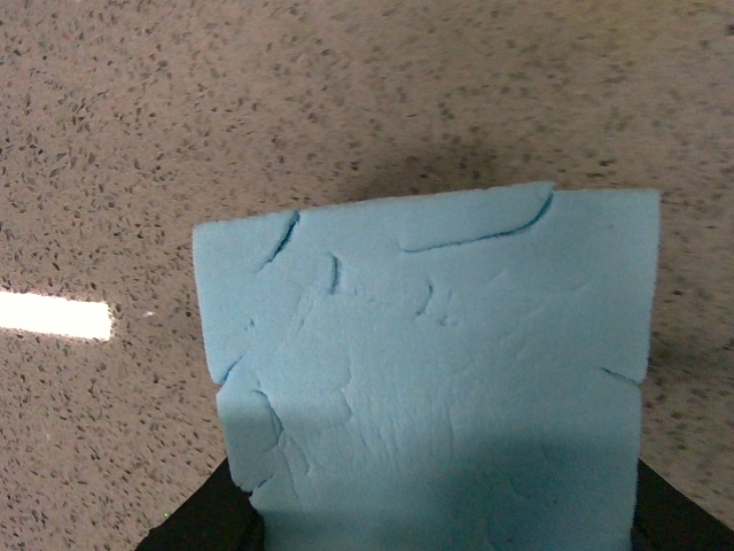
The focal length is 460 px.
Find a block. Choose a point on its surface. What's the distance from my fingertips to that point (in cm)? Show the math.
Where the fingertips would meet: pixel (403, 383), depth: about 10.0 cm
Block: pixel (427, 361), depth: about 6.2 cm
Ahead = object depth - fingertip depth = 6.2 - 10.0 = -3.8 cm
Right of the fingertips: about 0.0 cm
Down from the fingertips: about -1.2 cm
Total distance = sqrt(ahead^2 + right^2 + down^2) = sqrt((-3.8)^2 + 0.0^2 + (-1.2)^2) = 4.0 cm
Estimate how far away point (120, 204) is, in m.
0.15
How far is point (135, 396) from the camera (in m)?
0.15
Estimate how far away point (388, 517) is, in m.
0.07
